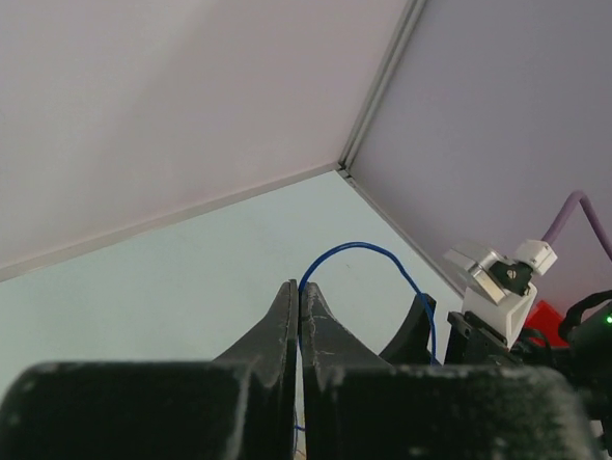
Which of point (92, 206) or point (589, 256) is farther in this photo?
point (589, 256)

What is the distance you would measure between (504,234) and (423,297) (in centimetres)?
55.5

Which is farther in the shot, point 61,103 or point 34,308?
point 34,308

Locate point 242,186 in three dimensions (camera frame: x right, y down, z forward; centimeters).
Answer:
(-13.5, -9.1, 85.8)

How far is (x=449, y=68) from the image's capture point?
79.2cm

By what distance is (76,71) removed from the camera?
1.583ft

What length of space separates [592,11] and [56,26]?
72.1 centimetres

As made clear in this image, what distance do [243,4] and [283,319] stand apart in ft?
1.884

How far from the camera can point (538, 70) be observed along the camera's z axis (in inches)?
26.72

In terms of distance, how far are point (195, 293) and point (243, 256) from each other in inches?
4.65

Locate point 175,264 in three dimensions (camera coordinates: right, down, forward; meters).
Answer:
(-0.227, 0.060, 0.703)

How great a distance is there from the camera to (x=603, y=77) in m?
0.618

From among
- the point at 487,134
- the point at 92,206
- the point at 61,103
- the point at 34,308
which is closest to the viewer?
the point at 61,103

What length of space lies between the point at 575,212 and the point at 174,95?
69.1 centimetres

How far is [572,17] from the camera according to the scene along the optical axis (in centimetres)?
62.5

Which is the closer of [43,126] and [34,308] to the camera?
[43,126]

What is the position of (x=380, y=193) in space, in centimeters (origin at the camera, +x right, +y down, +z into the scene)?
(18.7, -9.1, 102.7)

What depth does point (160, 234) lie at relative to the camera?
736 millimetres

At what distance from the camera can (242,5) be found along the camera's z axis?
0.563 meters

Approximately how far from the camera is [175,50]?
54.6 cm

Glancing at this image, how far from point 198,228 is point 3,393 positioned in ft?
1.256

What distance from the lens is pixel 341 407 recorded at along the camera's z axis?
36 millimetres

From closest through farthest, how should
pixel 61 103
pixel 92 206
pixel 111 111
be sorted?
pixel 61 103, pixel 111 111, pixel 92 206
